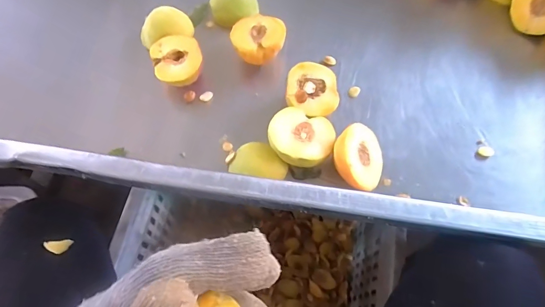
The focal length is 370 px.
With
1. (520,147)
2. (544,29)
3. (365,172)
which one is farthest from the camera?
(544,29)

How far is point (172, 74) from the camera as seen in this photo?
0.399 metres

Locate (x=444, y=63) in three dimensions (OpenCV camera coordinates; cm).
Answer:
(21.1, -11.0, 45.5)

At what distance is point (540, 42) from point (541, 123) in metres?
0.122

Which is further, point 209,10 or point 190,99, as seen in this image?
point 209,10

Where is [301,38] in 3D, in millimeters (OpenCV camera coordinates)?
(38, -148, 478)

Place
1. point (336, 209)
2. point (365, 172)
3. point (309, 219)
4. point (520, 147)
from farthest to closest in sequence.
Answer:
1. point (309, 219)
2. point (520, 147)
3. point (365, 172)
4. point (336, 209)

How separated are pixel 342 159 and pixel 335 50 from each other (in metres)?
0.185

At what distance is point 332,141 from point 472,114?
0.583 ft

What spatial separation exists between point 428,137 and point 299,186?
17.5cm

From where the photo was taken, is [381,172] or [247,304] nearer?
[247,304]

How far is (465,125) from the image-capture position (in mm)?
413

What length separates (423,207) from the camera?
0.318m

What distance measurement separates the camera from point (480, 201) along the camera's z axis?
37.9 cm

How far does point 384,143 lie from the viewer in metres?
0.403

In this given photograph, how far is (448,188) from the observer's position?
384mm

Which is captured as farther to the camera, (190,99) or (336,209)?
(190,99)

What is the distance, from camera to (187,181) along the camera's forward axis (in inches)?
12.56

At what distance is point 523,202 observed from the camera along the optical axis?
37.9 centimetres

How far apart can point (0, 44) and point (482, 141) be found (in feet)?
1.890

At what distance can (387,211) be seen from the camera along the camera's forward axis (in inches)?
12.54

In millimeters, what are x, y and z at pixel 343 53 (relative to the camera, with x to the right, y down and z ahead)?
(89, -126, 468)

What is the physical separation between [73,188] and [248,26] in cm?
47.7
